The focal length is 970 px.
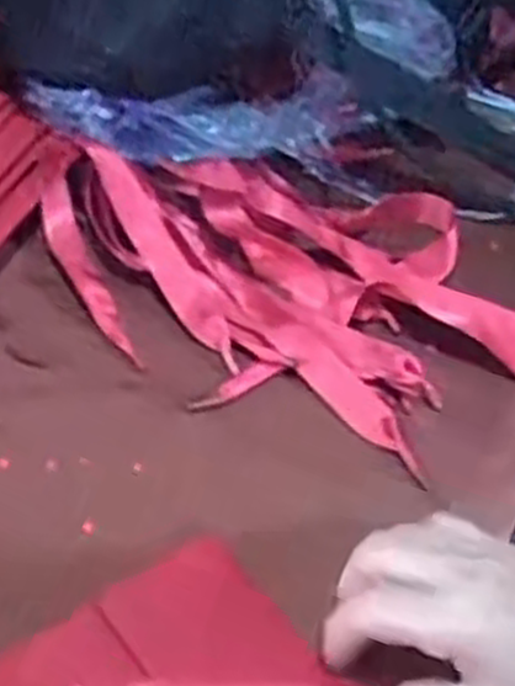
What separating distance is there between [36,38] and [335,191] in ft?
0.653

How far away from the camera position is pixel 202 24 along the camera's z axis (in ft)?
1.808

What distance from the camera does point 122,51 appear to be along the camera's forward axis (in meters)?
0.571

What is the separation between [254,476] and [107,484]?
0.232 ft

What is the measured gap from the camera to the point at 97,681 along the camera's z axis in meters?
0.377

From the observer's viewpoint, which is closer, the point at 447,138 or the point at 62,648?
the point at 62,648

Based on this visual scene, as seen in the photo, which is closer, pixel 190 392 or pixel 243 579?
pixel 243 579

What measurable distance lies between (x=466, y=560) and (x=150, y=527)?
0.144 metres

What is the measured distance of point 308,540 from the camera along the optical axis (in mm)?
447

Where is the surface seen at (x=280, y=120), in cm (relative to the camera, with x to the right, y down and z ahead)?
(1.2, -12.2, 54.9)

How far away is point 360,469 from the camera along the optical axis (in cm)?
46.9

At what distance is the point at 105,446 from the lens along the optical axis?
0.474 m

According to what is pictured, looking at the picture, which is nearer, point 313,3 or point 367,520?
point 367,520

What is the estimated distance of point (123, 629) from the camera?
0.394 meters

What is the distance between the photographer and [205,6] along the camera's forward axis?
1.789ft

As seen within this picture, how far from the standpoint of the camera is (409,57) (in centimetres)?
54.7

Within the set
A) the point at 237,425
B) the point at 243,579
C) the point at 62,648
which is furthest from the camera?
the point at 237,425

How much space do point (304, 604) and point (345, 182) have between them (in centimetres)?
24.4

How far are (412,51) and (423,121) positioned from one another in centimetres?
3.8

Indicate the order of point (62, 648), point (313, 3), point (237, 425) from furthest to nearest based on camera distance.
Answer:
point (313, 3), point (237, 425), point (62, 648)

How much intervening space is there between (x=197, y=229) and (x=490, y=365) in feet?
0.560

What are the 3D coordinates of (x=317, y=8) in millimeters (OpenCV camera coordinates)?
(31, -177, 536)

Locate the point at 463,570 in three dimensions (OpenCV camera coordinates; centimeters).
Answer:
(8.3, 9.2, 39.0)
